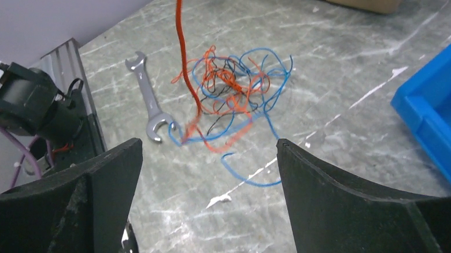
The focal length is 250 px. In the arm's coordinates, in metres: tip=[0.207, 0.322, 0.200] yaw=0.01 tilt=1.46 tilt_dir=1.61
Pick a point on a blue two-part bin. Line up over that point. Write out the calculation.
Blue two-part bin: at (425, 101)
Spot straight below the gripper: (258, 213)
Error right in the image ≈ 0.189 m
Error up in the image ≈ 0.085 m
Image right, in the arm's axes = (cos(yaw), sin(yaw)) = (cos(0.01), sin(0.01)) = (1.000, 0.010)
Image up, in the arm's axes = (-sin(yaw), cos(yaw)) = (-0.010, 1.000)
Move = error right * image right + error up * image up = 0.189 * (1.000, 0.010) + 0.085 * (-0.010, 1.000) = (0.188, 0.087) m
Target = tip + move = (0.207, 0.322) + (0.188, 0.087) = (0.395, 0.409) m
Distance to move = sqrt(0.188^2 + 0.087^2) = 0.207 m
Lined up before moving (within 0.02 m)? 0.207 >= 0.02, so no
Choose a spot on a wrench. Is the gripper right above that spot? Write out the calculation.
Wrench: at (159, 117)
Spot straight below the gripper: (258, 213)
Error right in the image ≈ -0.146 m
Error up in the image ≈ 0.156 m
Image right, in the arm's axes = (cos(yaw), sin(yaw)) = (cos(0.01), sin(0.01)) = (1.000, 0.010)
Image up, in the arm's axes = (-sin(yaw), cos(yaw)) = (-0.010, 1.000)
Move = error right * image right + error up * image up = -0.146 * (1.000, 0.010) + 0.156 * (-0.010, 1.000) = (-0.148, 0.155) m
Target = tip + move = (0.207, 0.322) + (-0.148, 0.155) = (0.059, 0.477) m
Distance to move = sqrt((-0.148)^2 + 0.155^2) = 0.214 m
Lined up (within 0.02 m)? 0.214 >= 0.02, so no
